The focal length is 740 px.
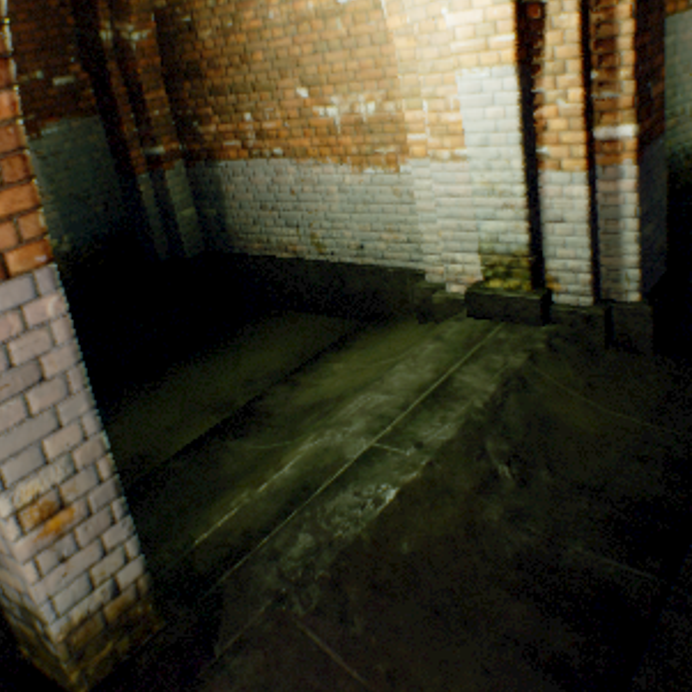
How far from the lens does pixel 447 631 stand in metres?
3.44

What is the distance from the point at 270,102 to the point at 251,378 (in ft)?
8.72

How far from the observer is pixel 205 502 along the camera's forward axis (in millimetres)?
4565

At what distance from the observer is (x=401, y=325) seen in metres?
6.71

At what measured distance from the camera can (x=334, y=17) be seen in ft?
20.1

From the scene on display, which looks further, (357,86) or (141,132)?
(141,132)

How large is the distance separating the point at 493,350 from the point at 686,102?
357 centimetres

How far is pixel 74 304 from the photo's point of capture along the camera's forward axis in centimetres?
786

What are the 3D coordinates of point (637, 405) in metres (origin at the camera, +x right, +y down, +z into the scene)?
(1.92, 0.38, 4.88)

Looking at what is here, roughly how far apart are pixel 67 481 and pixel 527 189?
12.5ft

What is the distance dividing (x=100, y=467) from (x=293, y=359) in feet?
13.6

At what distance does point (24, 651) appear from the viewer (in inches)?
118

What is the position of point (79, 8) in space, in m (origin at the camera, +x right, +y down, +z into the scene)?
(-2.72, -3.46, 7.30)

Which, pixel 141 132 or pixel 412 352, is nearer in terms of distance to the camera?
pixel 412 352

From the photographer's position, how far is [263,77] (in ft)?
22.6

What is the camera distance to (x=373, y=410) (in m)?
4.79

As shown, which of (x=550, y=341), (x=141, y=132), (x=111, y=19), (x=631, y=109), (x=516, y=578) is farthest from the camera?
(x=141, y=132)

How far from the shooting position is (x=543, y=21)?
4.69 m

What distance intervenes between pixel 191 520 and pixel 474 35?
11.8 feet

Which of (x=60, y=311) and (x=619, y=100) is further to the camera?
(x=619, y=100)

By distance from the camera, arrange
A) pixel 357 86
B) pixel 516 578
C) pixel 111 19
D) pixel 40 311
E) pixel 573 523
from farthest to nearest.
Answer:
pixel 111 19, pixel 357 86, pixel 573 523, pixel 516 578, pixel 40 311

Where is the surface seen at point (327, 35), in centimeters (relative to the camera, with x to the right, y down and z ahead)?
(-16, -271, 624)

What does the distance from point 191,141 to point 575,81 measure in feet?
14.7
